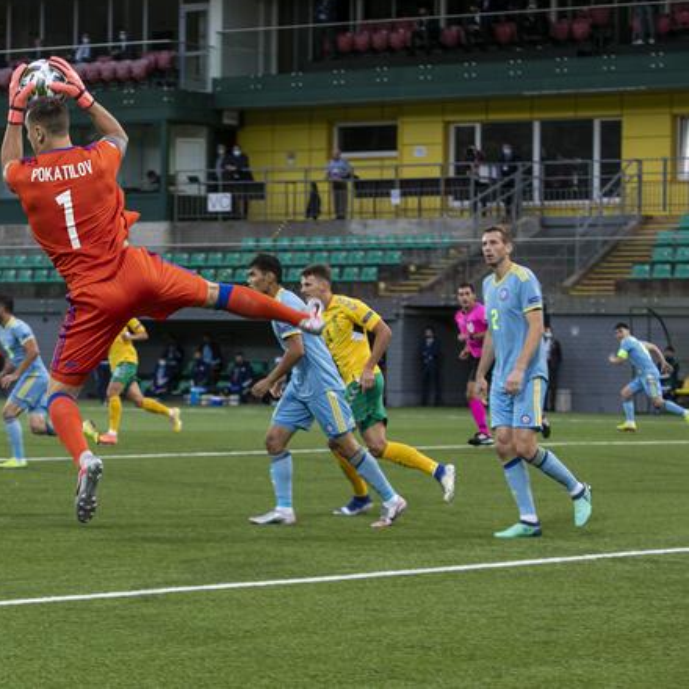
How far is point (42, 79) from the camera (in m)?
10.586
